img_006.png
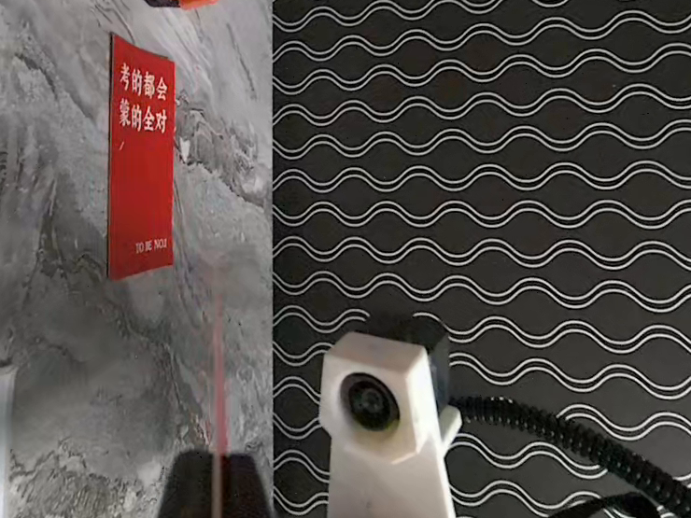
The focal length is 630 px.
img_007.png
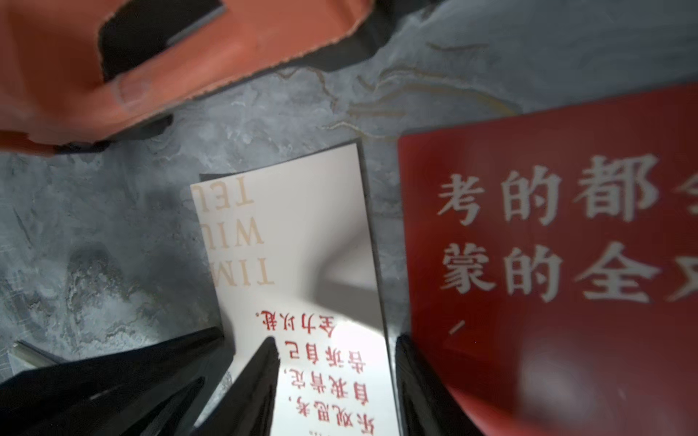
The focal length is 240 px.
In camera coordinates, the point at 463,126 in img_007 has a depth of 7.9 centimeters.
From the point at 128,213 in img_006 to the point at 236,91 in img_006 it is 27.4 centimeters.
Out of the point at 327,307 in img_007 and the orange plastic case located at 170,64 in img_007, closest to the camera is the orange plastic case located at 170,64 in img_007.
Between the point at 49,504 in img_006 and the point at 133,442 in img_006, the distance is 9.4 centimeters.
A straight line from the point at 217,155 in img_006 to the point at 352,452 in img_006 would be 37.6 centimeters long.
